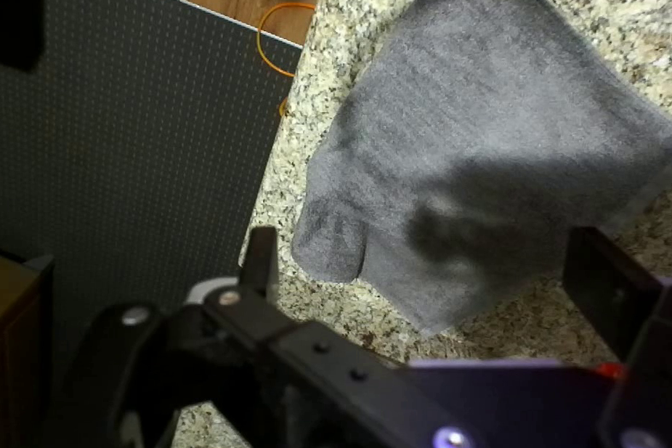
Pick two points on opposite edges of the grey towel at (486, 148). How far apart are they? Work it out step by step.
Real size ≈ 37.7 cm
Edge pixels: (361, 277), (588, 44)
Size in the image = √((588 − 361)² + (277 − 44)²) = 325 px
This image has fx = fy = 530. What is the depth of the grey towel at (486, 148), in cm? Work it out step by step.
Distance from the camera = focal length × real size ÷ size in the image = 530 × 37.7 ÷ 325 = 61.5 cm
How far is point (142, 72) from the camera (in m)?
1.555
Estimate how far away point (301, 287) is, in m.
0.732
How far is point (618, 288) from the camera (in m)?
0.133
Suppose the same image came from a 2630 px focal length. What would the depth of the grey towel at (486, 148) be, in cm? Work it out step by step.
Distance from the camera = focal length × real size ÷ size in the image = 2630 × 37.7 ÷ 325 = 305.1 cm
